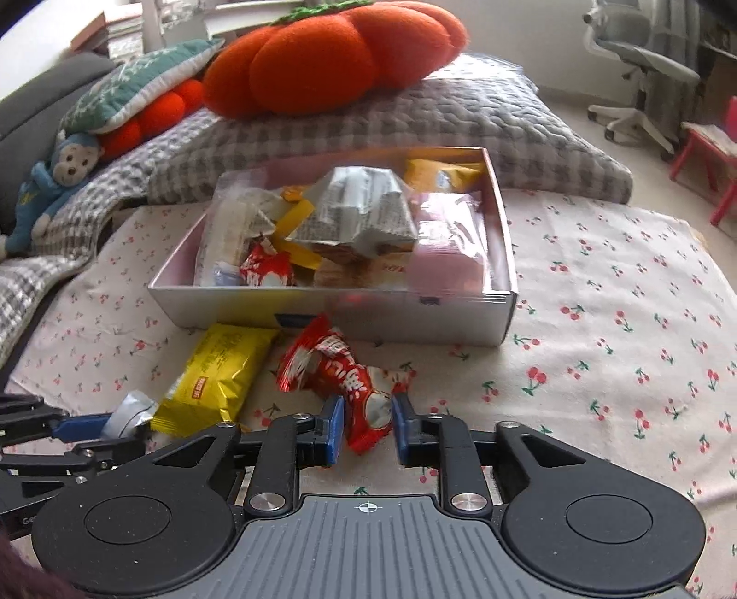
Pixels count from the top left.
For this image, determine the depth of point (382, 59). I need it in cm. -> 28.8 cm
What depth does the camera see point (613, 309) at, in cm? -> 20.3 cm
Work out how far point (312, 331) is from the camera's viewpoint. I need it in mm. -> 185 mm
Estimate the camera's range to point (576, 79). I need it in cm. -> 140.8 cm
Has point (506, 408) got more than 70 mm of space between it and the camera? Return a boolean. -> true
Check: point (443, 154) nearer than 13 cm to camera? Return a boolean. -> false
